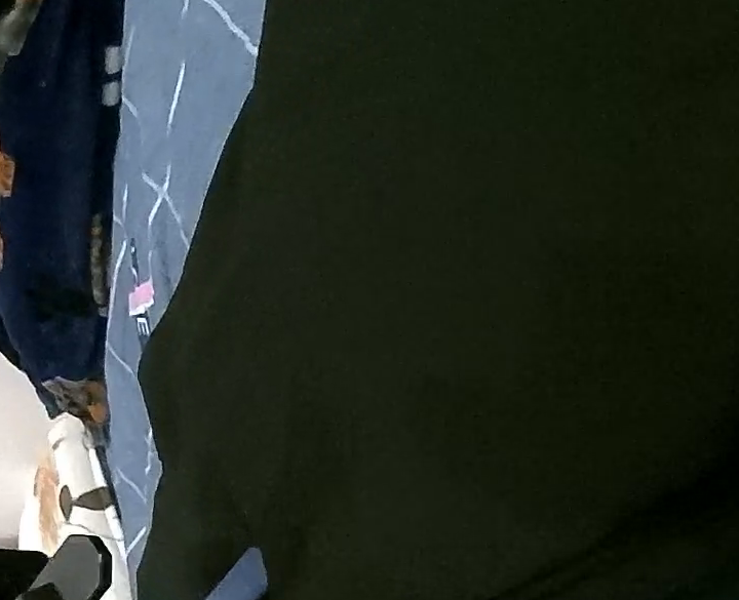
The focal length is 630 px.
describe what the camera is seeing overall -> a big piece of very dark, nearly black fabric fills most of the view. to its left is a strip of blue-grey fabric with thin white lines, and beyond that there's something navy with a few orange-brown bits. a white object with brown and dark patches is near the bottom left, next to a dark gripper part.
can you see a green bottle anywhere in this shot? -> no, there's no green bottle in view.
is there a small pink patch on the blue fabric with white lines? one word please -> yes
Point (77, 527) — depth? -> Its depth is about 72.4 cm.
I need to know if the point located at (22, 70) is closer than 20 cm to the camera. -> No.
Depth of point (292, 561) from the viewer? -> It's about 18.0 cm away.
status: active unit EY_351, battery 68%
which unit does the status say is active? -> unit EY_351
